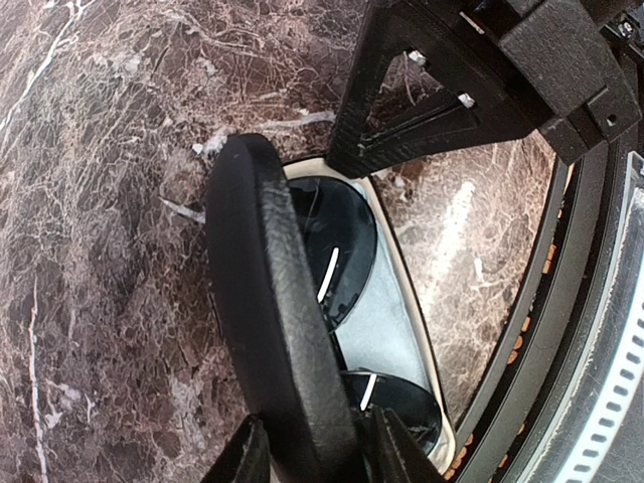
For this image, determine the depth of the spot at x=416, y=422. [m]
0.132
Looking at this photo, what's the depth of the black thin-framed sunglasses at x=340, y=252? [m]
0.137
how far away is the black thin-framed sunglasses at x=340, y=252 from the spot at x=366, y=210
[m]
0.021
